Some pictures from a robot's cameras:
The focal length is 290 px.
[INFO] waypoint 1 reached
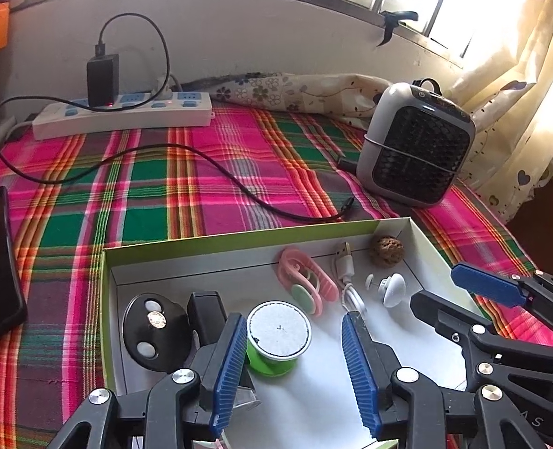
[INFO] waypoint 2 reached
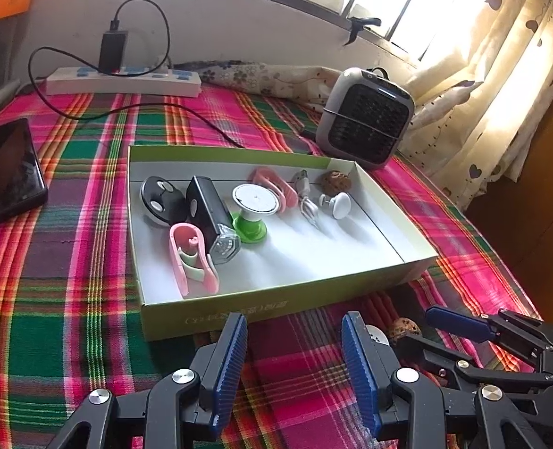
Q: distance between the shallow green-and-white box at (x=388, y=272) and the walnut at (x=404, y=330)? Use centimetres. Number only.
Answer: 5
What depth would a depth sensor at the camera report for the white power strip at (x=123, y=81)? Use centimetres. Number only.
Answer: 35
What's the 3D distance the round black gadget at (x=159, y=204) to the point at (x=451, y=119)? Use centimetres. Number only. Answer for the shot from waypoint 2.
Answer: 85
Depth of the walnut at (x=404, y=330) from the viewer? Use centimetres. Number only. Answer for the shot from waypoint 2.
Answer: 17
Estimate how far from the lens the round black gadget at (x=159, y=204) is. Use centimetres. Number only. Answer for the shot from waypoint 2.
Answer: 19
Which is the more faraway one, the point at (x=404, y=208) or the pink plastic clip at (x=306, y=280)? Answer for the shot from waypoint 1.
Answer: point at (x=404, y=208)
